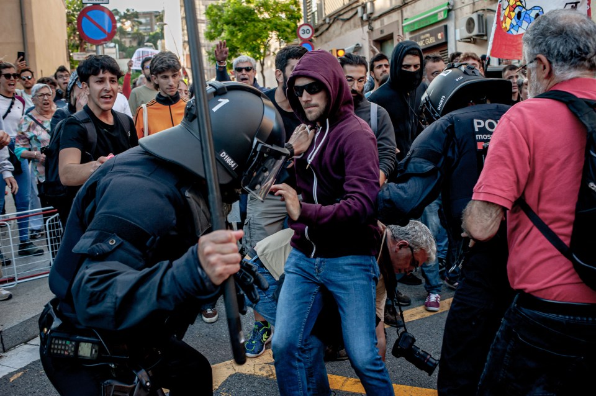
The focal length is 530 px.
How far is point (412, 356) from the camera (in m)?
2.78
